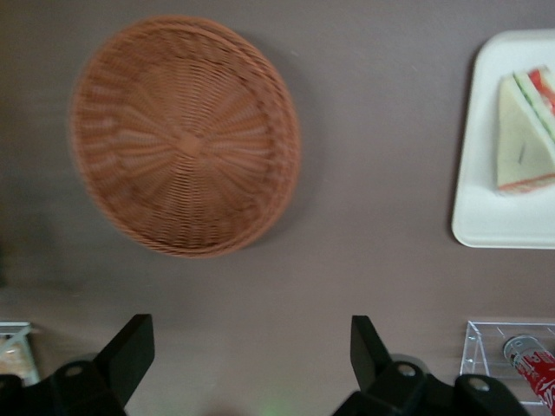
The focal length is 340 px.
The lateral and vertical move bringing the gripper in line with the round reddish-brown basket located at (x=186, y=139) is 11.4 cm to the left and 10.2 cm up.
With respect to the gripper tips, the lateral displacement of the sandwich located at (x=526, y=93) is 30.5 cm to the right.
Counting only the direction the gripper points, the sandwich is ahead of the jaw tips by 25.8 cm.
